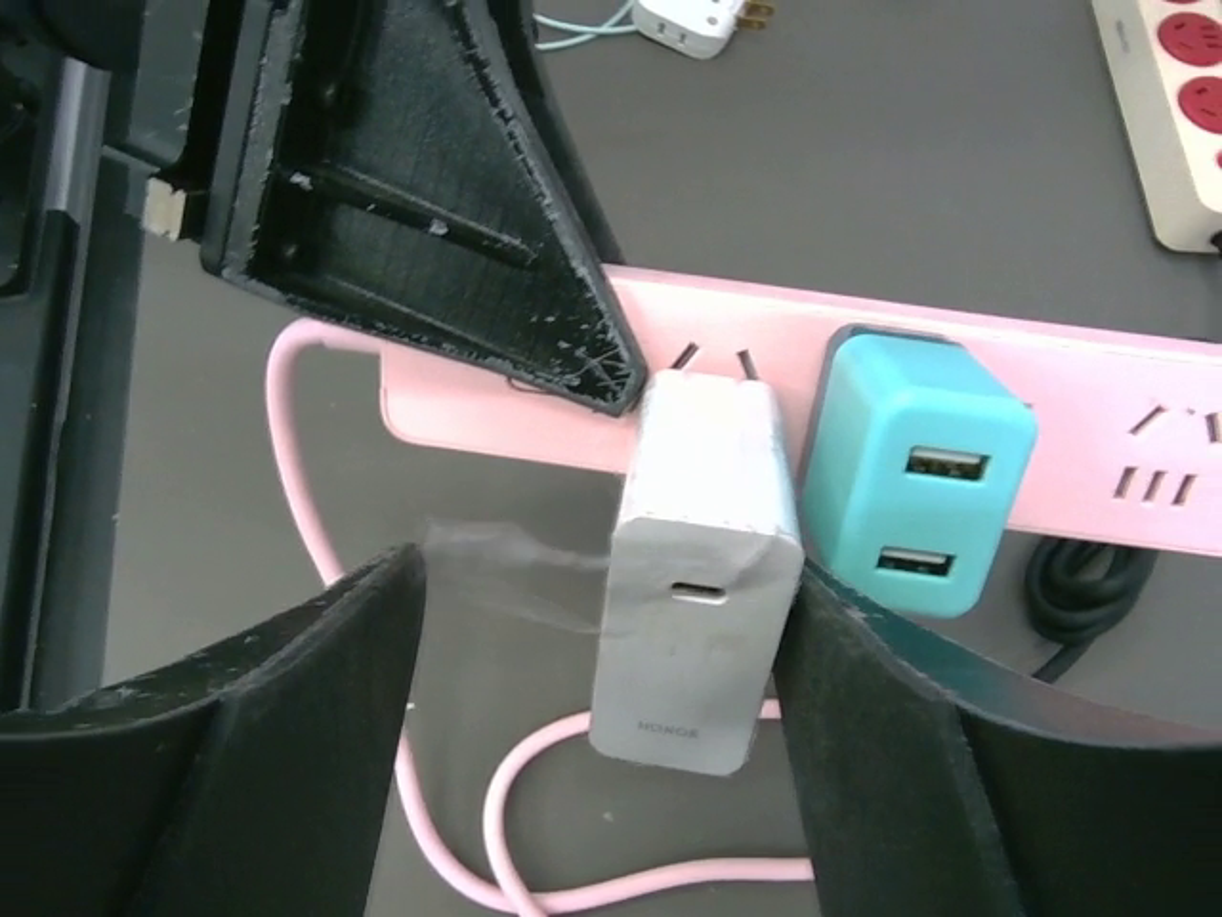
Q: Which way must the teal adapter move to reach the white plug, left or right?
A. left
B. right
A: A. left
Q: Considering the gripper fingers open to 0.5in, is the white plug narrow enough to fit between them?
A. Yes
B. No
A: B. No
